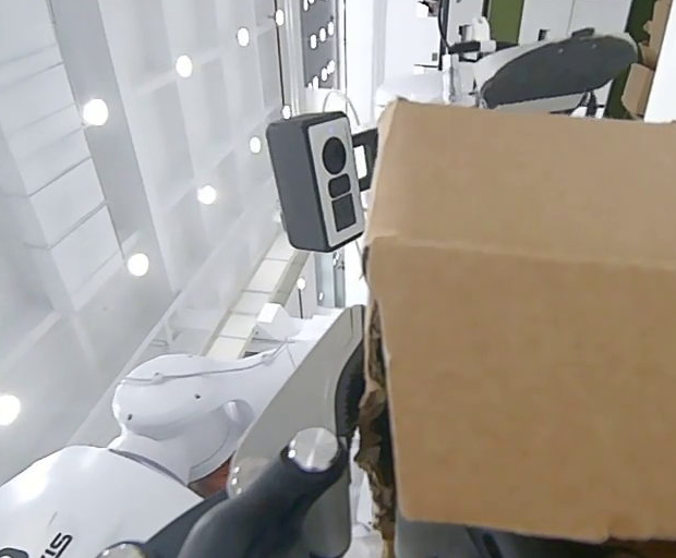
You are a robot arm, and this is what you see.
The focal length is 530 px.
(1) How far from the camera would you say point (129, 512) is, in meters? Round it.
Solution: Approx. 0.42 m
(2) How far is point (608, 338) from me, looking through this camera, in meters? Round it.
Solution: Approx. 0.07 m
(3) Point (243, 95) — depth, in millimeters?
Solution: Approx. 6372 mm
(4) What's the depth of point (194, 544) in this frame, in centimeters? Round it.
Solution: Approx. 7 cm
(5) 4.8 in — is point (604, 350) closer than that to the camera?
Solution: Yes
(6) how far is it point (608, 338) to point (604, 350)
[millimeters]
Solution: Approx. 2 mm
